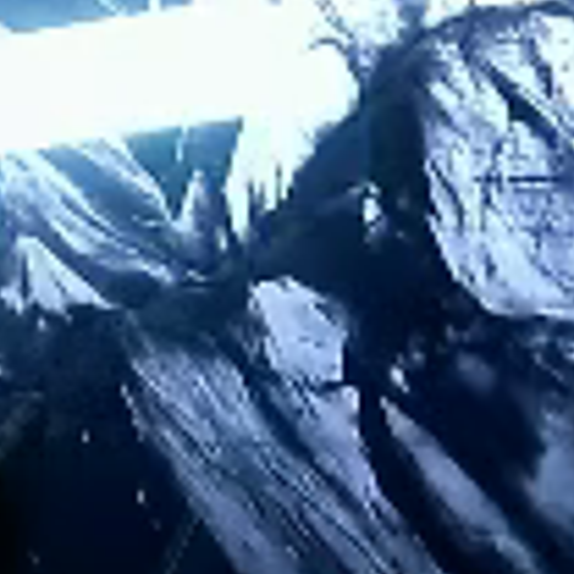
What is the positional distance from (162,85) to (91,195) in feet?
0.124

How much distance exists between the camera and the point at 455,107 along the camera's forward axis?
0.316m

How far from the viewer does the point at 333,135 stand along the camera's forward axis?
12.75 inches

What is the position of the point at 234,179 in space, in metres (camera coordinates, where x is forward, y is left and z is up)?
(0.333, 0.014, 0.028)

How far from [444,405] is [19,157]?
0.440 ft

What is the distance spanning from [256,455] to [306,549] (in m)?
0.034

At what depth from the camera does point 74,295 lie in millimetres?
355

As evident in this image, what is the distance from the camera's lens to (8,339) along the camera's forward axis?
36.5cm

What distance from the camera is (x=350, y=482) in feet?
1.193

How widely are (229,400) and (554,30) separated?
0.446ft

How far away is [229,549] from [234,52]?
0.494 feet

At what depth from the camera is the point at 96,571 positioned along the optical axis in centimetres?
39.2

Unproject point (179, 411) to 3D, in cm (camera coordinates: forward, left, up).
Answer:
(36.4, 3.1, -3.6)

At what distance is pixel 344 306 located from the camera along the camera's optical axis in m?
0.342

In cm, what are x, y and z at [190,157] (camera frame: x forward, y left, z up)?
(33.3, 2.5, 3.4)

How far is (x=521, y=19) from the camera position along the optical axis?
0.305 m

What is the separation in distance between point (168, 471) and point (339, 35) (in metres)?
0.140

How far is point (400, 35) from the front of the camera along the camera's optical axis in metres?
0.311
